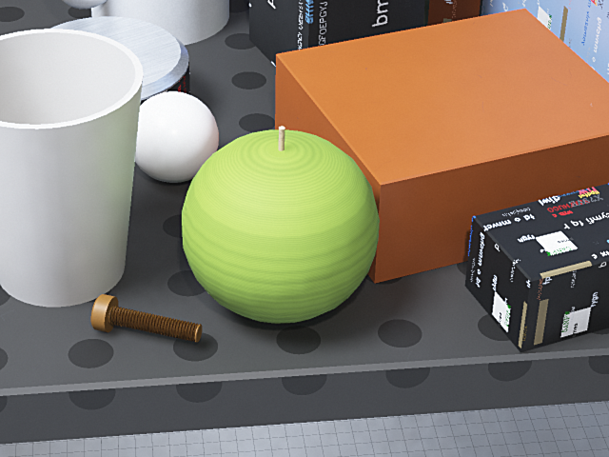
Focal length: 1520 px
- the ball at (174, 136) z distance from camera (cm): 69.7
- estimated depth of the cup at (66, 163) (cm): 59.6
- depth to the spot at (438, 211) (cm): 65.6
